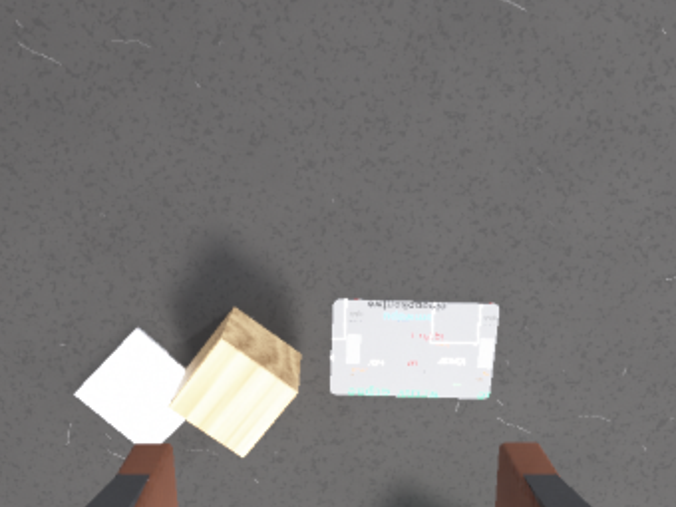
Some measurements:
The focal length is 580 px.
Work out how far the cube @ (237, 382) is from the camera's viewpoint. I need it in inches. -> Approx. 10.3 in.
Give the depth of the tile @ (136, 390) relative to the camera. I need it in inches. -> Approx. 12.0 in.
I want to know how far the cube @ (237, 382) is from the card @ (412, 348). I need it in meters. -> Approx. 0.097 m.
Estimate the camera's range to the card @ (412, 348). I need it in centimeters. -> Approx. 30.6 cm.
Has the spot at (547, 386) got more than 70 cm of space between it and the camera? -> No.
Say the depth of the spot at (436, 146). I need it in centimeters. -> Approx. 28.1 cm.
